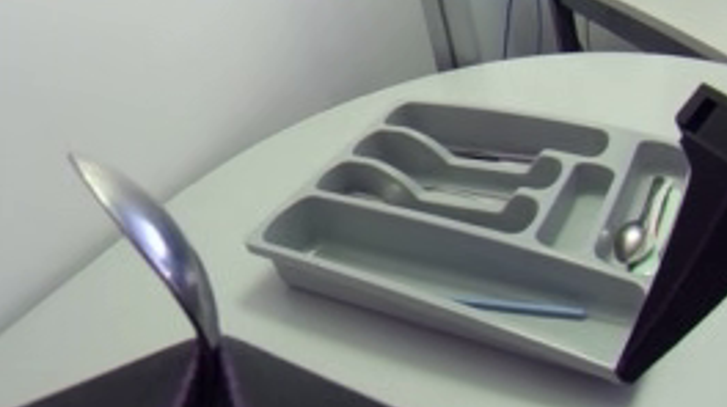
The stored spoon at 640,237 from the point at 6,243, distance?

approx. 0.664 m

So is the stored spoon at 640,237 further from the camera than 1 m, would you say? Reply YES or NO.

NO

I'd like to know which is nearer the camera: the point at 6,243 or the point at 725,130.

the point at 725,130

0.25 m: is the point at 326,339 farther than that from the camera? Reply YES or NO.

YES

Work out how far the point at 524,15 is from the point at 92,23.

approx. 1.154 m

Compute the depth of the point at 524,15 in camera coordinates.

approx. 1.523 m

